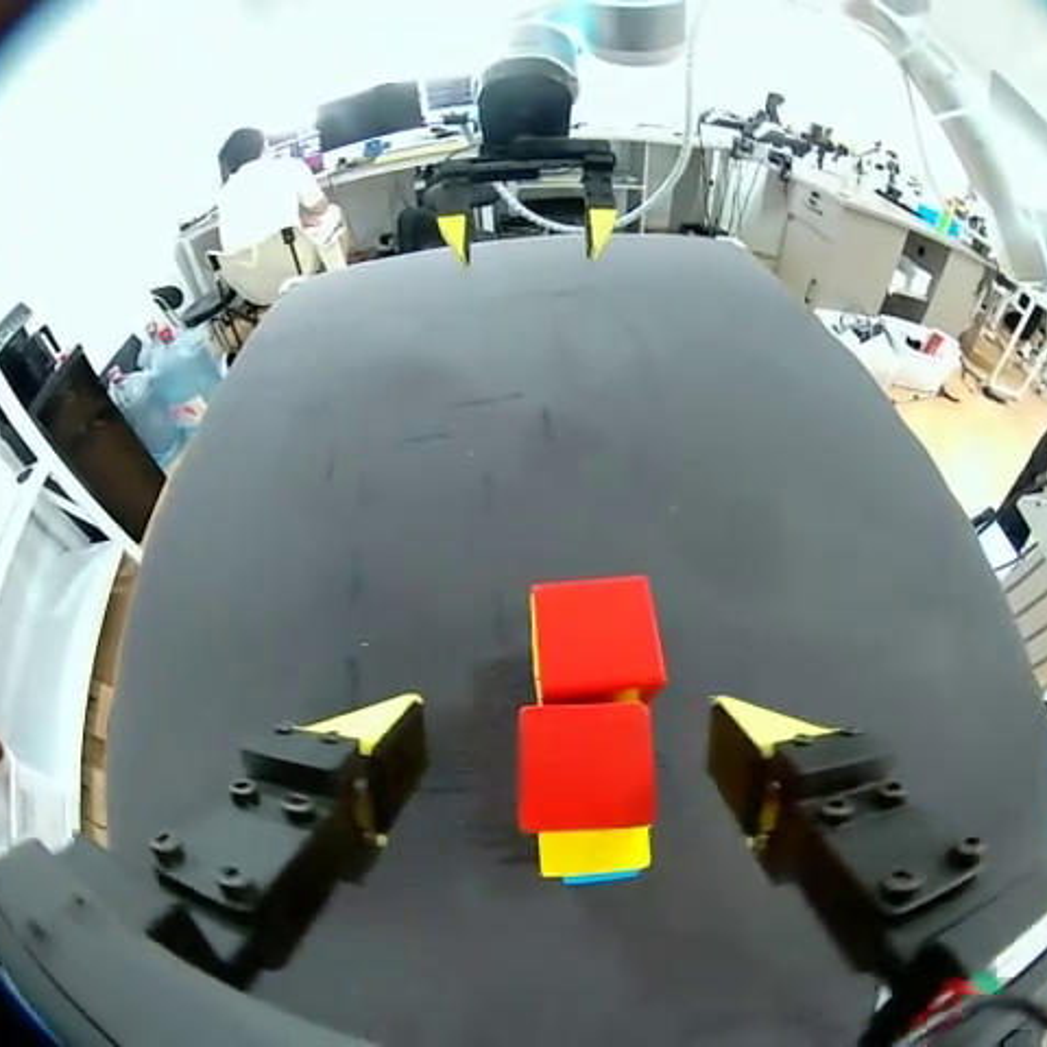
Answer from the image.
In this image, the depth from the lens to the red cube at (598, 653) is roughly 11.0 centimeters.
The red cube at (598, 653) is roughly 3.2 centimeters across.
